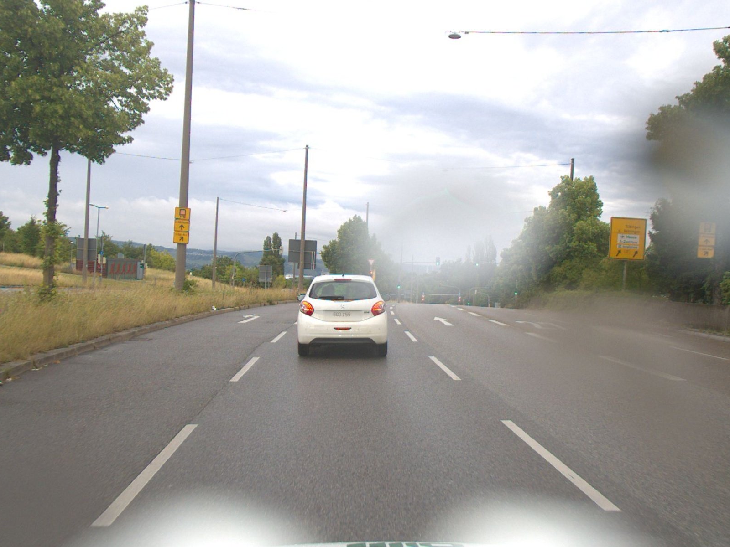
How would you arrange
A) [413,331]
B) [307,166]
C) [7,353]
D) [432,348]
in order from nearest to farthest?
[7,353]
[432,348]
[413,331]
[307,166]

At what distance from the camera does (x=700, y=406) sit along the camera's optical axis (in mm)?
9098

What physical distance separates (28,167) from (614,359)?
1471 cm

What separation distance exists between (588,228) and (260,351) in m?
40.9

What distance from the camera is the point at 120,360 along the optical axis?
504 inches

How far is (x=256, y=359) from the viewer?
13077 millimetres

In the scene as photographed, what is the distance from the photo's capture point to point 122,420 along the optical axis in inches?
300

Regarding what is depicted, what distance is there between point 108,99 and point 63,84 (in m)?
1.21

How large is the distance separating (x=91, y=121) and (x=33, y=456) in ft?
39.9

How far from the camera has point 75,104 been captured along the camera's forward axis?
649 inches

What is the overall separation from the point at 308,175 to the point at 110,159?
4268 cm

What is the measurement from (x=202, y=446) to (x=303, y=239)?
54.0 m

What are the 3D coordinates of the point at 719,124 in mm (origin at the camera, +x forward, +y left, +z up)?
(25278, -12179, 4878)

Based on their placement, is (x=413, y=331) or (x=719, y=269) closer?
(x=413, y=331)

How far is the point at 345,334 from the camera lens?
12.6 metres

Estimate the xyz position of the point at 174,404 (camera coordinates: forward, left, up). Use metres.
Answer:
(8.59, 2.22, -1.45)

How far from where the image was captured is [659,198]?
34.3m

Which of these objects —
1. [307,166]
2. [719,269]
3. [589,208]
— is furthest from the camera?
[307,166]

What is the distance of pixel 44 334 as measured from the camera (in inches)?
509

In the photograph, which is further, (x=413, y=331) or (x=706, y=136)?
(x=706, y=136)

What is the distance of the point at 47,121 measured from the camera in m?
16.5

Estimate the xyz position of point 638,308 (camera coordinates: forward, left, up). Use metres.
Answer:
(31.35, -11.63, -1.41)

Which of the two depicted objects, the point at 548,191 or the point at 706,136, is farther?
the point at 548,191
